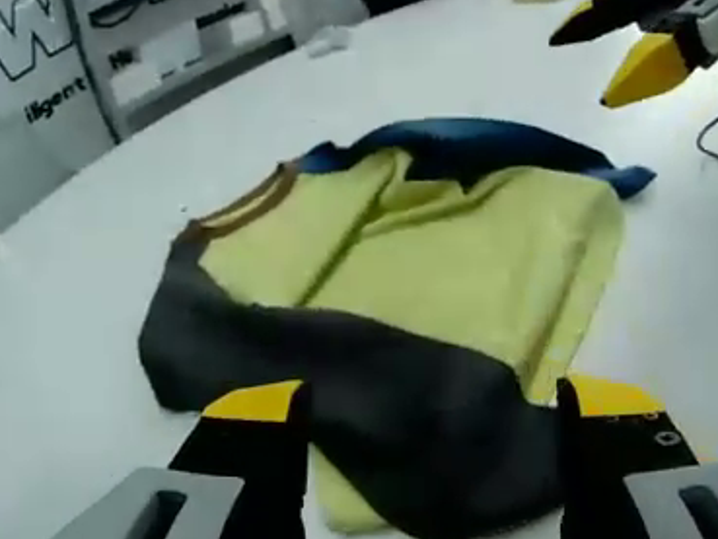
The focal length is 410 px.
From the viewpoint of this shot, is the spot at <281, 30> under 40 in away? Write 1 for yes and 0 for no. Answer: 0
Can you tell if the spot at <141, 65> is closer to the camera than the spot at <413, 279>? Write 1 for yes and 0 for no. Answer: 0
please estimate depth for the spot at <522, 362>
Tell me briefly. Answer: Roughly 7.7 in.
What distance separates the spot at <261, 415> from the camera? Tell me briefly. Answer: Somewhere near 3.8 in.
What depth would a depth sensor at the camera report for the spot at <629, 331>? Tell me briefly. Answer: 7.8 in from the camera.
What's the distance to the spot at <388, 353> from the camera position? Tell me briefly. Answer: 8.6 in or so.
